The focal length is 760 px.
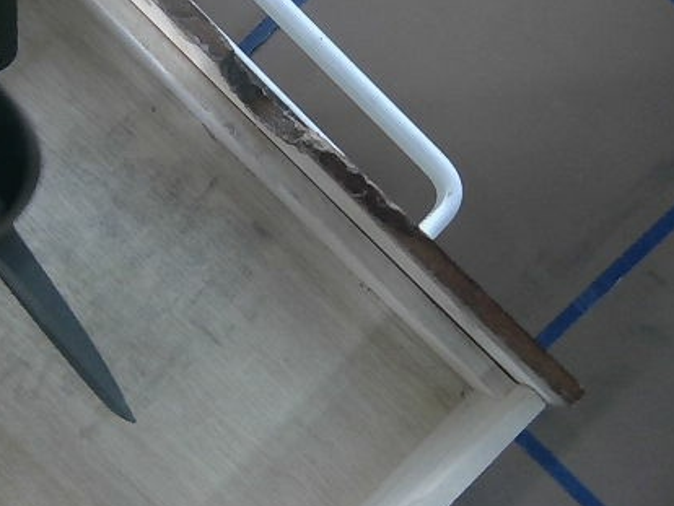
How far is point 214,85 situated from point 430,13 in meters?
0.19

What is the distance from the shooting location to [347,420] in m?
0.34

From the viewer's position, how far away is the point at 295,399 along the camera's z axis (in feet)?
1.09

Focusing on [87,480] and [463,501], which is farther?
[463,501]

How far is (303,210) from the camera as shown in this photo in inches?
12.15

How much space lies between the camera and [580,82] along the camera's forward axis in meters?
0.45

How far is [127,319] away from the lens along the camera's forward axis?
324mm

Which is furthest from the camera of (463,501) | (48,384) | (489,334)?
(463,501)

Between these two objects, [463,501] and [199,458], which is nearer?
[199,458]

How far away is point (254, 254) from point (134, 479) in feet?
0.37

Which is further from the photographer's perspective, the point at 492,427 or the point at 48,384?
the point at 48,384

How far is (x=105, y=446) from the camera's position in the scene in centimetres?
32.1

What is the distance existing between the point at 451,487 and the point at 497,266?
18.2cm

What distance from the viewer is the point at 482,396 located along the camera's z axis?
328 mm

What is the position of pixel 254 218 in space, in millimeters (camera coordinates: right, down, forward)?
(-37, -15, 334)

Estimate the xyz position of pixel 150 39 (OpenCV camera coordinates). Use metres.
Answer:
(-0.072, -0.082, 0.290)

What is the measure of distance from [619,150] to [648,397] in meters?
0.14

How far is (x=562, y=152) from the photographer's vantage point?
0.45 metres

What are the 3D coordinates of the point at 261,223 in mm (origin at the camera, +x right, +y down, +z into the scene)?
(-34, -13, 335)

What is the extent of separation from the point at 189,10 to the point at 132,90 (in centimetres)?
7.4

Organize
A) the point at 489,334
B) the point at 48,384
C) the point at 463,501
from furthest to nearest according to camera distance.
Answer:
the point at 463,501
the point at 48,384
the point at 489,334

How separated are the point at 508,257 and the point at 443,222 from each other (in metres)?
0.15

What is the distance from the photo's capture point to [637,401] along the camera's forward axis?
45.3 centimetres
